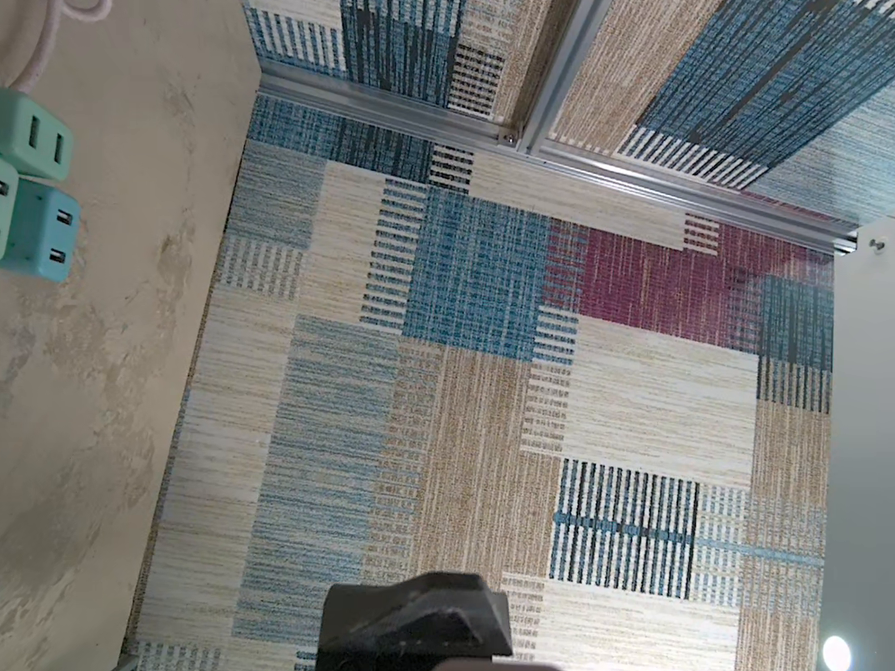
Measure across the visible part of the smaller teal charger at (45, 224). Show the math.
Physical span ≈ 4.1 cm
Edges: (30, 275), (57, 188)
Apparent span = √((57 - 30)² + (275 - 188)²) = 91 px
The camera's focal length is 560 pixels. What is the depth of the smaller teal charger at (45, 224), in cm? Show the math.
Depth = focal length · physical span / apparent span = 560 · 4.1 / 91 = 25.2 cm
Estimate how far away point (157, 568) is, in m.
0.698
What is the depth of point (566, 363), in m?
0.823
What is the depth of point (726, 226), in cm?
90.2
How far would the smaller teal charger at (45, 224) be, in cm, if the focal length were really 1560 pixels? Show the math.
Depth = focal length · physical span / apparent span = 1560 · 4.1 / 91 = 70.3 cm
